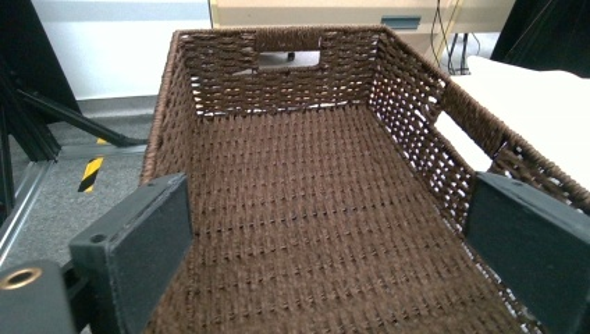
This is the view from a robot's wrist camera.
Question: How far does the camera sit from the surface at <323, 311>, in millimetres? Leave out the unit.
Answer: 236

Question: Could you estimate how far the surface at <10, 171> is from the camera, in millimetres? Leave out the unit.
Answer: 965

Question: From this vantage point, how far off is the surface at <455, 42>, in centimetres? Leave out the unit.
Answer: 173

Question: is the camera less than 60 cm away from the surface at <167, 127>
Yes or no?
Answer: yes

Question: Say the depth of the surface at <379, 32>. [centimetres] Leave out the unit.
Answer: 39

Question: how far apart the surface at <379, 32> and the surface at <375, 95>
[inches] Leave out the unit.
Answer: 3

